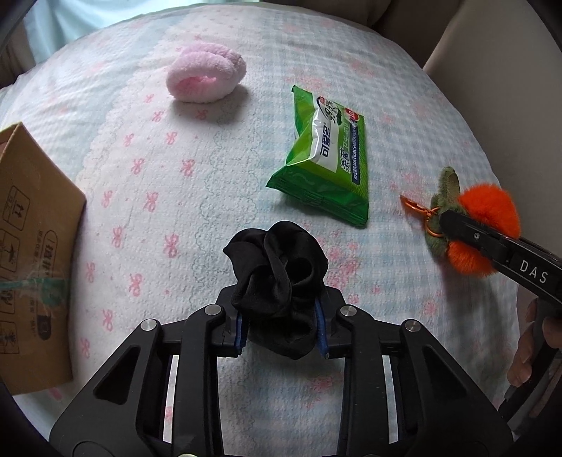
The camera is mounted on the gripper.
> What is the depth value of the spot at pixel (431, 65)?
The spot at pixel (431, 65) sits about 17.3 inches away.
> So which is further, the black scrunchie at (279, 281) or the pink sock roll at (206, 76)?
I think the pink sock roll.
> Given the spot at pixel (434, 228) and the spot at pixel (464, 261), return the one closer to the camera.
The spot at pixel (464, 261) is nearer.
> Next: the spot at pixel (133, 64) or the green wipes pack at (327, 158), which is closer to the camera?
The green wipes pack at (327, 158) is closer.
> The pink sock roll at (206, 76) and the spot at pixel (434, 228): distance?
Around 8.8 inches.
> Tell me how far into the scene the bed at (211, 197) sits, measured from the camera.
About 5.7 inches.
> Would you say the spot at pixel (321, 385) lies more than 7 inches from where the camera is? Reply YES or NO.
NO
